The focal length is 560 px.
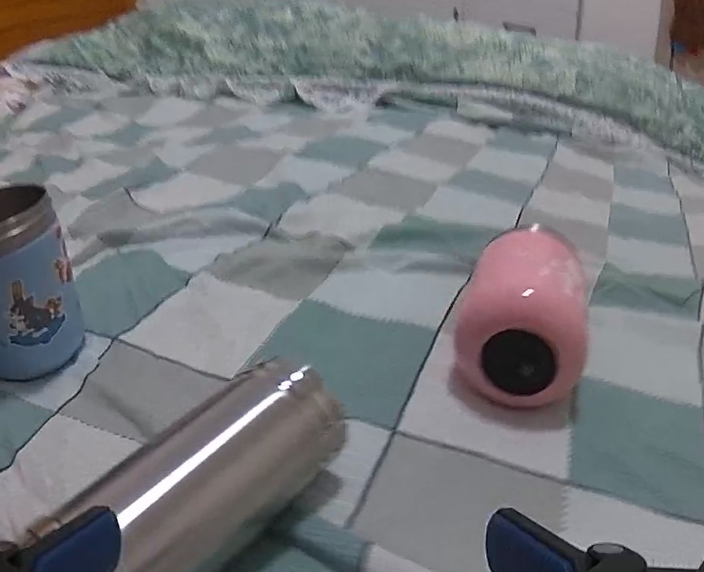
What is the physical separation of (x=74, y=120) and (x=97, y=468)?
2.878 feet

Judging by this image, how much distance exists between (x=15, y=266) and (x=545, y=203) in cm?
55.6

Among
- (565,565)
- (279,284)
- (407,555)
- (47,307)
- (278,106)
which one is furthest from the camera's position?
(278,106)

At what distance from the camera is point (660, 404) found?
0.330m

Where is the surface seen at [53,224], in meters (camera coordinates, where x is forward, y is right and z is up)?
(0.313, -0.182, 0.044)

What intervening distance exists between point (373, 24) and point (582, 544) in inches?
44.35

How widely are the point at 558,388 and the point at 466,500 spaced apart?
0.092 m

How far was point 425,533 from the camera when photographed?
0.792 ft

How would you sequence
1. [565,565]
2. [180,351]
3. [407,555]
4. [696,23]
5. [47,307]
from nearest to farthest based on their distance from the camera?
[565,565] → [407,555] → [47,307] → [180,351] → [696,23]

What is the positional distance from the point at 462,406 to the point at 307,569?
0.144m

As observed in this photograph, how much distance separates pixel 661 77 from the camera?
951 mm

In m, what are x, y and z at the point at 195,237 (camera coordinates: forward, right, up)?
(0.499, -0.142, 0.047)

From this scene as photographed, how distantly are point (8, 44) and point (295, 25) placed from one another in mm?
1029

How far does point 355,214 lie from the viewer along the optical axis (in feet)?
1.816

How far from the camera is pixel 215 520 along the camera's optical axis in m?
0.196

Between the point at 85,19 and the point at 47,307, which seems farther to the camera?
the point at 85,19

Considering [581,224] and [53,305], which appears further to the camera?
[581,224]

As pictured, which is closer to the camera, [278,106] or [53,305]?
[53,305]

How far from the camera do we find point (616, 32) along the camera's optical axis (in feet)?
5.834

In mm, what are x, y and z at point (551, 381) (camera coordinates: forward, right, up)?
(304, 115, -51)

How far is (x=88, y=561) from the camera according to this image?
0.100m

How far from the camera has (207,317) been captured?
39.3cm

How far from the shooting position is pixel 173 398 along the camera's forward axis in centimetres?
31.4
